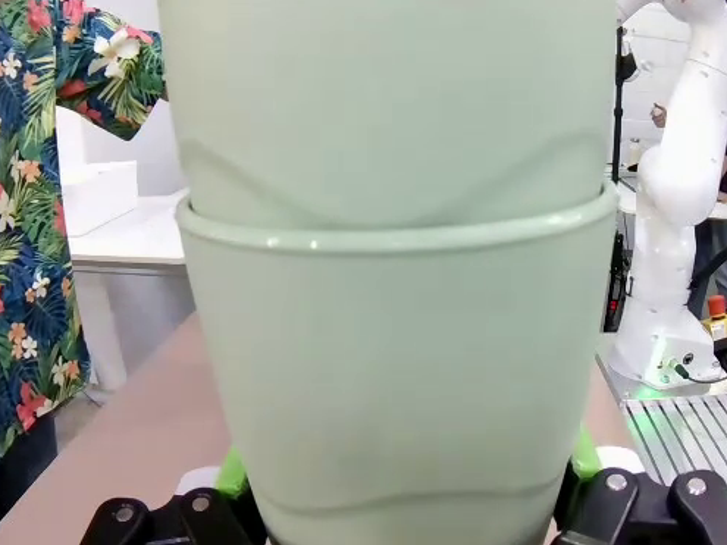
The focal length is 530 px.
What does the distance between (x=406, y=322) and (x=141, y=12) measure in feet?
8.142

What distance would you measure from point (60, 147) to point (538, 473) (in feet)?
7.034

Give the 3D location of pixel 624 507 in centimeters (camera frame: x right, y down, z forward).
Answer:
(4.9, 4.5, 8.6)

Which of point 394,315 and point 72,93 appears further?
point 72,93

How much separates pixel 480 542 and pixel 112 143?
2.211m

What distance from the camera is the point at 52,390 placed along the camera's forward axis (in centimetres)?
64.5

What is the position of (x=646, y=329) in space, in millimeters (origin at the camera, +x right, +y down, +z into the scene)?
(476, 100, 807)

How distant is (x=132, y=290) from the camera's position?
218.6 cm

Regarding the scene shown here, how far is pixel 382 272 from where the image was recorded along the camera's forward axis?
0.065 meters

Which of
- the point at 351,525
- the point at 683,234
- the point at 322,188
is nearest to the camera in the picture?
the point at 322,188

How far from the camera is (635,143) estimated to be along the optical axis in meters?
2.963

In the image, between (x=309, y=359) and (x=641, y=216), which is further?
(x=641, y=216)

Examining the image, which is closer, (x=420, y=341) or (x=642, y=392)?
(x=420, y=341)

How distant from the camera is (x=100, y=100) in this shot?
0.660m

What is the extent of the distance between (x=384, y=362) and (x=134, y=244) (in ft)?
4.167

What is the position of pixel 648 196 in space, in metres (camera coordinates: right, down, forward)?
(0.454, -0.119, 0.761)

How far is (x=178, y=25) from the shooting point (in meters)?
0.063

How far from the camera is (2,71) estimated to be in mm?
486

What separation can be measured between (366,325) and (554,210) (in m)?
0.029

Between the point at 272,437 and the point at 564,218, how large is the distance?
0.055 m

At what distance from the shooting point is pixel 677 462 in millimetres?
637

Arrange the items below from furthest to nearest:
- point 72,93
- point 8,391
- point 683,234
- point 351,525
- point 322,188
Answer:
point 683,234, point 72,93, point 8,391, point 351,525, point 322,188

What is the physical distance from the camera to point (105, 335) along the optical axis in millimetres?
2078
